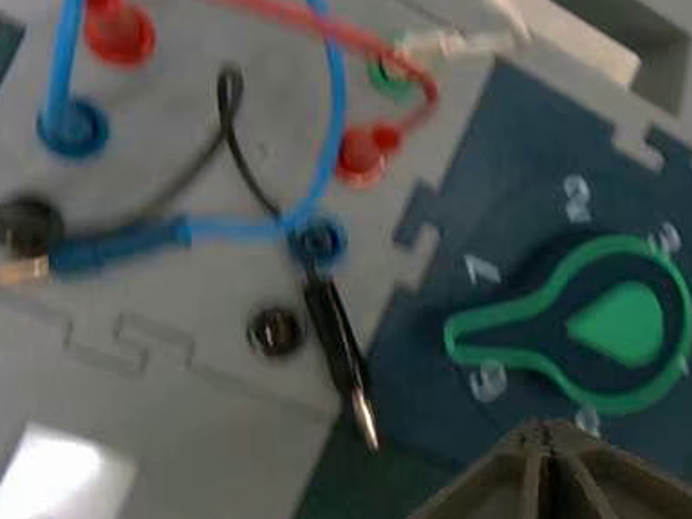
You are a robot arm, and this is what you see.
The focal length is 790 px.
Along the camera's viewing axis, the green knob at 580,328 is 0.180 metres out.
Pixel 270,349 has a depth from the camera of 0.188 metres.
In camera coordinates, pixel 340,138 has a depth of 0.189 metres.
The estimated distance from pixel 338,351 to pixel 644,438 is 0.091 metres.
